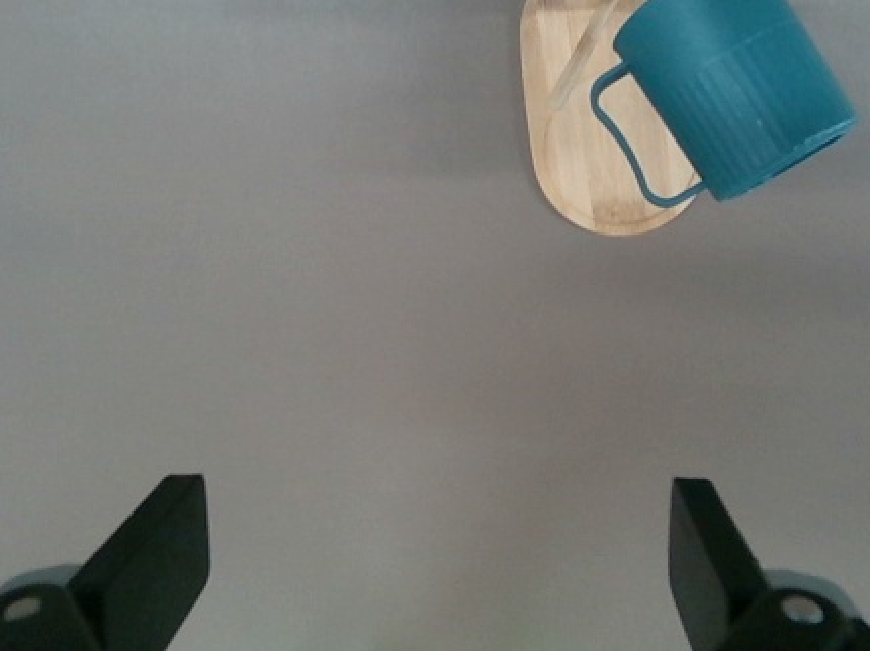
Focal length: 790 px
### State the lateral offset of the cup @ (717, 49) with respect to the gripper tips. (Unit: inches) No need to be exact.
About 4 in to the right.

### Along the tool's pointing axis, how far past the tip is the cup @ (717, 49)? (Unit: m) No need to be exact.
0.20 m or so.

